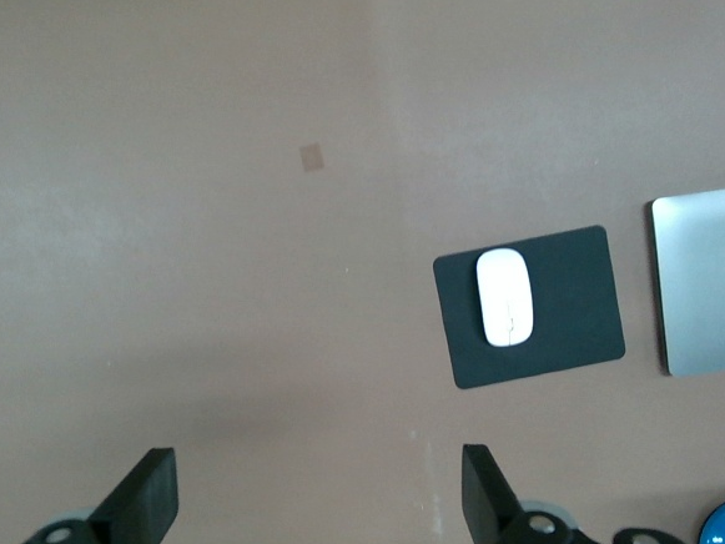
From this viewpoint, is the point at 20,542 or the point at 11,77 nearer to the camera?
the point at 11,77

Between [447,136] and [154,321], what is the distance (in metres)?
0.408

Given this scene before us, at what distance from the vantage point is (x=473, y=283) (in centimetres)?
57.3

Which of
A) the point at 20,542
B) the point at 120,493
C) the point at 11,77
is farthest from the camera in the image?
the point at 20,542

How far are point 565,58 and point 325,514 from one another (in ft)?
2.007

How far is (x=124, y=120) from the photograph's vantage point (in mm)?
552

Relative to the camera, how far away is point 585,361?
581mm

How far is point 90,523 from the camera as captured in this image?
110mm

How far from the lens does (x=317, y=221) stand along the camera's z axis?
0.564 m

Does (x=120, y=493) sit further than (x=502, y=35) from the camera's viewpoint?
No

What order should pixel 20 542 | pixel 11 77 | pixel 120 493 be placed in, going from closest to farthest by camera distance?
pixel 120 493 < pixel 11 77 < pixel 20 542

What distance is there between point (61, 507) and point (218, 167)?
461 millimetres

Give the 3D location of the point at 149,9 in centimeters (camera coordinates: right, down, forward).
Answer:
(-24.4, -30.1, 54.4)

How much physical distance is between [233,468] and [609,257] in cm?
51.6

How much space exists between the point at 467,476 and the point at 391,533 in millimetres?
519

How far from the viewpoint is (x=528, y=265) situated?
0.572m

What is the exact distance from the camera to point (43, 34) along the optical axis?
54.4 centimetres

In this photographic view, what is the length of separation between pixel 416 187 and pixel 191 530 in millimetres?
501

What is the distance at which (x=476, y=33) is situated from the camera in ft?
1.810

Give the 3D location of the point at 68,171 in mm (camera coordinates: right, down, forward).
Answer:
(-345, -118, 555)

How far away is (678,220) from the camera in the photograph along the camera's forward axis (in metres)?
0.567

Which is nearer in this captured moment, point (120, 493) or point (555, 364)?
point (120, 493)

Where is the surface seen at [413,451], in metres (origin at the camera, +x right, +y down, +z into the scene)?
(0.062, 0.217, 0.585)
